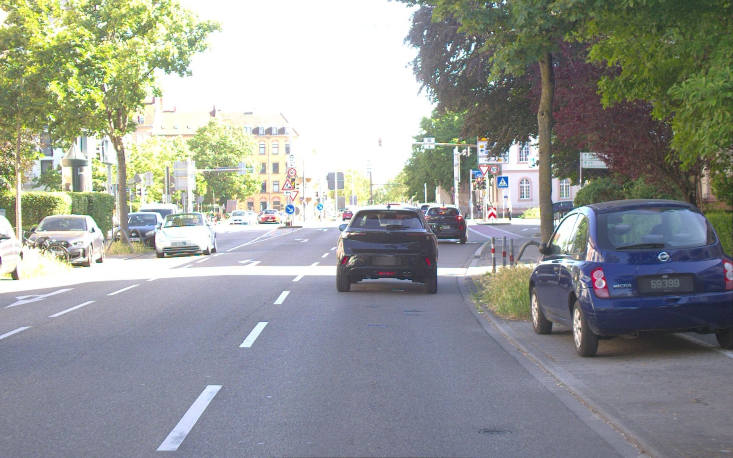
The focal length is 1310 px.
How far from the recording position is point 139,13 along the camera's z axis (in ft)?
144

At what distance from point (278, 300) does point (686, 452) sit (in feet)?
41.5

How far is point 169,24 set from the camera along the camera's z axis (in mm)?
46877

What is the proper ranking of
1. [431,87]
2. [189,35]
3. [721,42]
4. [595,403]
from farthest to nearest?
[431,87], [189,35], [721,42], [595,403]

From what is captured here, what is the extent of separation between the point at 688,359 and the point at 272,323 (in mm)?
6060

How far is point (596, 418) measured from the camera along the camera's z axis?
9.71m

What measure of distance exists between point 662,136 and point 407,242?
23.2 ft

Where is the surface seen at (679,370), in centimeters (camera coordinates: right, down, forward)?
(287, 132, 1187)

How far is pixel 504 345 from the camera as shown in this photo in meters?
14.7

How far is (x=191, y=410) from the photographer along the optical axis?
32.1ft

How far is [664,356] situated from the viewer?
13.0 metres

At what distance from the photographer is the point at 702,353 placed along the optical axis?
515 inches

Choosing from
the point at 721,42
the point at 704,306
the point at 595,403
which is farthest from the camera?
the point at 721,42

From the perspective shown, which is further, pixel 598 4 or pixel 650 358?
pixel 598 4

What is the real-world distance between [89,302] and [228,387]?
34.7 feet

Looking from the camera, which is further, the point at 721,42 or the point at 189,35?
the point at 189,35

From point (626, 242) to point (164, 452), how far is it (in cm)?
684

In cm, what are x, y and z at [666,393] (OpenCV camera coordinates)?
(248, 138, 1072)

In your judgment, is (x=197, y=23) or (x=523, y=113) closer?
(x=197, y=23)

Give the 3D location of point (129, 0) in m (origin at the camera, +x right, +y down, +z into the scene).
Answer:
(-8.24, -7.81, 45.93)

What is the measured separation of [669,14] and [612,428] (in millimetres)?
10206

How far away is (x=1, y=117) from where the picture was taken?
32.4m

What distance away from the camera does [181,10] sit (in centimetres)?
4621
